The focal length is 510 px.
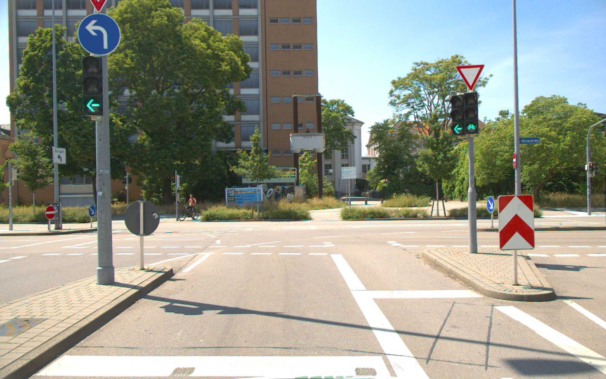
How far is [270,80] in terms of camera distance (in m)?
73.2

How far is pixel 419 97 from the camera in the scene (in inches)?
2515

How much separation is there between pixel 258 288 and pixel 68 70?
43694mm

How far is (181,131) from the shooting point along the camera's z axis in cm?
5660

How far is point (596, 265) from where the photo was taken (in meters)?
9.51

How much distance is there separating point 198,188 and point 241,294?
48.2m

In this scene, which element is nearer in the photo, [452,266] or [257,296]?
[257,296]

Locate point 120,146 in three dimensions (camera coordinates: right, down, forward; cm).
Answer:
(-1593, -322, 4333)

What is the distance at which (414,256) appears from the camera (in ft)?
36.0

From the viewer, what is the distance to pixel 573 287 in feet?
25.3

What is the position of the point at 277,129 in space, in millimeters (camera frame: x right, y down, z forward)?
(-4391, -7773, 73145)

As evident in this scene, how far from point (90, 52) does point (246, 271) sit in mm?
4369

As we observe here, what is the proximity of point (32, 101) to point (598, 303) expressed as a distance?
4696cm

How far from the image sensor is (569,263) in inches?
383

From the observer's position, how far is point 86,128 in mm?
42085

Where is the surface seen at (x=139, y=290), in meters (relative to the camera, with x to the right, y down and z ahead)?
(-2.33, 1.37, 7.03)

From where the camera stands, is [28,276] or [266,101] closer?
[28,276]

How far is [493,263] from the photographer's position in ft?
30.0

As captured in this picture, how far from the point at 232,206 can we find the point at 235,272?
34369mm

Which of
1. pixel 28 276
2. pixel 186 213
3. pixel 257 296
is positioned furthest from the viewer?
pixel 186 213

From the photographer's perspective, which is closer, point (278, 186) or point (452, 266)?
point (452, 266)

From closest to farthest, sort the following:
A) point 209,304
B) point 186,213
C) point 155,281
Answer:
1. point 209,304
2. point 155,281
3. point 186,213

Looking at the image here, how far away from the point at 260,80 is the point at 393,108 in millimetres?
20139
